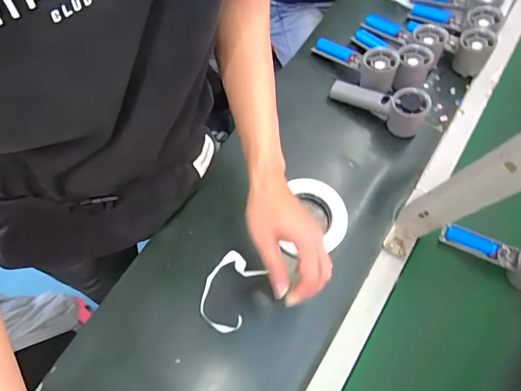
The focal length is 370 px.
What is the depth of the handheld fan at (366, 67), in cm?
65.5
